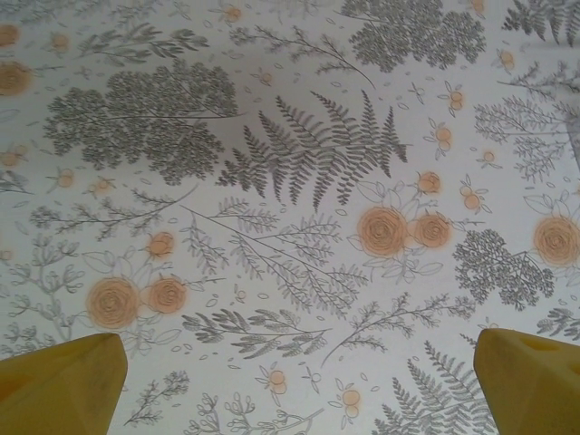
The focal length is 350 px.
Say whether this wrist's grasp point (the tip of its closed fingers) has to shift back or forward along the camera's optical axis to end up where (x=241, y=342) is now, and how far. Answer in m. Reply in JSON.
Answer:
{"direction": "forward", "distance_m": 0.175}

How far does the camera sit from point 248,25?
0.999ft

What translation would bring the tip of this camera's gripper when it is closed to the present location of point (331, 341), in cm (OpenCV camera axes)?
(2.8, 6.0, 17.8)

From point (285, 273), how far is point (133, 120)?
0.176m

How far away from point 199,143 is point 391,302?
200 mm

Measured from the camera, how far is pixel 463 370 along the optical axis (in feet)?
0.893

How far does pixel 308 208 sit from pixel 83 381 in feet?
0.722

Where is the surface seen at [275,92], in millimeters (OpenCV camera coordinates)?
(-14, -105, 297)

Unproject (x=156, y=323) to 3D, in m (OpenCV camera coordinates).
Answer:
(-0.104, 0.081, 0.267)

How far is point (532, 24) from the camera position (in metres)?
0.317

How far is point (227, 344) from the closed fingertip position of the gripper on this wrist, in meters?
0.192

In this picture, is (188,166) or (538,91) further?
(538,91)

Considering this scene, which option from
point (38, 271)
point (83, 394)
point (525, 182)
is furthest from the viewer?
point (525, 182)

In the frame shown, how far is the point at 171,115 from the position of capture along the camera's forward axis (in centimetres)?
29.0

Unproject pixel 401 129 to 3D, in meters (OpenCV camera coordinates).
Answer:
(0.092, -0.075, 0.298)

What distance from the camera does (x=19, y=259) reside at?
0.270m

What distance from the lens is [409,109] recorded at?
300 mm

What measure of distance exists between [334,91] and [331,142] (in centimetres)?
4.6

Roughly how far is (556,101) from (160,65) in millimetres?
345

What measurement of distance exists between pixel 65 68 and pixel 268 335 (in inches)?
10.86

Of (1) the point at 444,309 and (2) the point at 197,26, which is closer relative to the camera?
(1) the point at 444,309

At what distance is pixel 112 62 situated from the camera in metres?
0.294

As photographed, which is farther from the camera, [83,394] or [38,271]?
[38,271]

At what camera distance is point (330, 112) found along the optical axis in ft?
0.974

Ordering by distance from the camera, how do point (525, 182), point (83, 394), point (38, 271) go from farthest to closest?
point (525, 182)
point (38, 271)
point (83, 394)

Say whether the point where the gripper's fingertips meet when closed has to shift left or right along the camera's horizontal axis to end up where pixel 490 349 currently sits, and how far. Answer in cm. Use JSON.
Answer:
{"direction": "right", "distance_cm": 4.7}

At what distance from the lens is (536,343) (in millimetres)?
80
